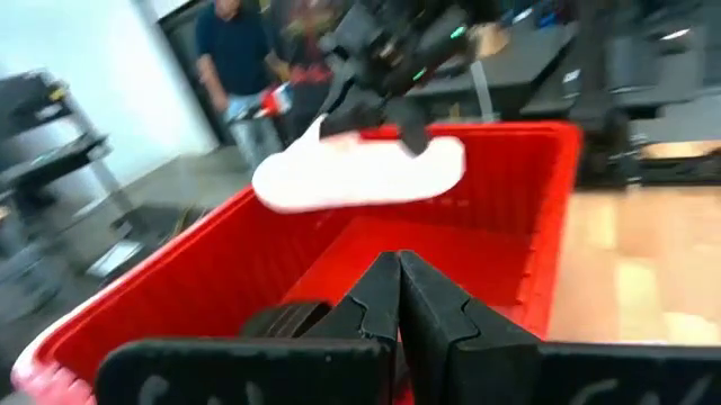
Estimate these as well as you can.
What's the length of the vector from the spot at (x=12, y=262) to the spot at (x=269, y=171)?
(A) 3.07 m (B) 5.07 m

(A) 3.07 m

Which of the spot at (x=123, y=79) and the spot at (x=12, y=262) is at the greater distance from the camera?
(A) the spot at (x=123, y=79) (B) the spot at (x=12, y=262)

(A) the spot at (x=123, y=79)

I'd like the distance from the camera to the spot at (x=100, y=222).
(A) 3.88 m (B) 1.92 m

(A) 3.88 m

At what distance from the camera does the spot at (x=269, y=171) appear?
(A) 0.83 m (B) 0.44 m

(B) 0.44 m

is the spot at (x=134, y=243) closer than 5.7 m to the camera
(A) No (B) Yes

(B) Yes

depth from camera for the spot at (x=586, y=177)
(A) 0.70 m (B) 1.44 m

(A) 0.70 m

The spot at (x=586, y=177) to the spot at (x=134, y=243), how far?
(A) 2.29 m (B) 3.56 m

(B) 3.56 m

